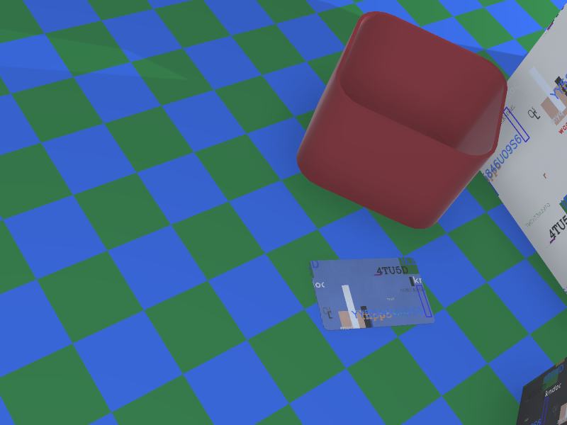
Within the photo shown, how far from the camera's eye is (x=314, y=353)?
0.49 metres

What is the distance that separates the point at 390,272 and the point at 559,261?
142mm

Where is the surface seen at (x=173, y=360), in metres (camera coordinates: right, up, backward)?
(-0.068, -0.091, -0.455)

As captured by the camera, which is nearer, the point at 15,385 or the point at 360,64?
the point at 15,385

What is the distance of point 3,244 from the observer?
18.34 inches

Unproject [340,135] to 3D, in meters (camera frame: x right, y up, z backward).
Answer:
(0.040, 0.054, -0.522)

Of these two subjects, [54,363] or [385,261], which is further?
[385,261]

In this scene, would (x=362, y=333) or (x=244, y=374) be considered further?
(x=362, y=333)

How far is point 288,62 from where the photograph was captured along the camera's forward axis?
2.087ft

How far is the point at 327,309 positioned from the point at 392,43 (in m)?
0.22

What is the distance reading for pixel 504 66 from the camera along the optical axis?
723 mm

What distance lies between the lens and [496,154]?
0.61 m

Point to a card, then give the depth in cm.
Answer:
(370, 293), 52.5 cm

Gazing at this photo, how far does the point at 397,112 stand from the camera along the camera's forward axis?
2.075ft

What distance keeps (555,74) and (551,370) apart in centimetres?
21.3

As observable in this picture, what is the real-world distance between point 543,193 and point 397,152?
0.454ft

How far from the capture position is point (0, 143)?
507 millimetres

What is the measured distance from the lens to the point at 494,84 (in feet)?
1.88
